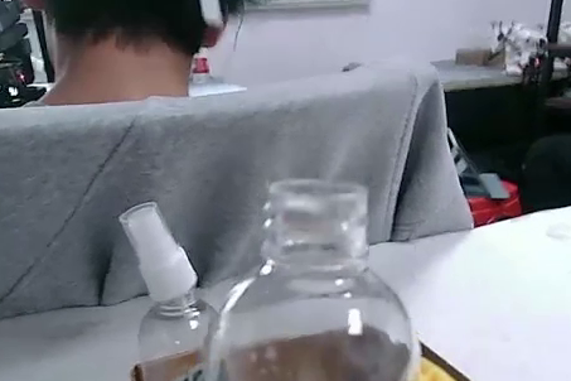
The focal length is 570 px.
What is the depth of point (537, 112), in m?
1.949
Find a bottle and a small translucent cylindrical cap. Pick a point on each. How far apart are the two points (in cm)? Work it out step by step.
Bottle: pixel (175, 326), depth ≈ 27.4 cm
Small translucent cylindrical cap: pixel (169, 275), depth ≈ 26.2 cm
Gap in the image plane ≈ 2.5 cm
Depth gap = 27.4 − 26.2 = 1.2 cm
Distance = √(gap in the image plane² + depth gap²) = √(2.5² + 1.2²) = 2.8 cm
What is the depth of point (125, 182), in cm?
35.0
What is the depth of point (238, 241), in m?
0.452
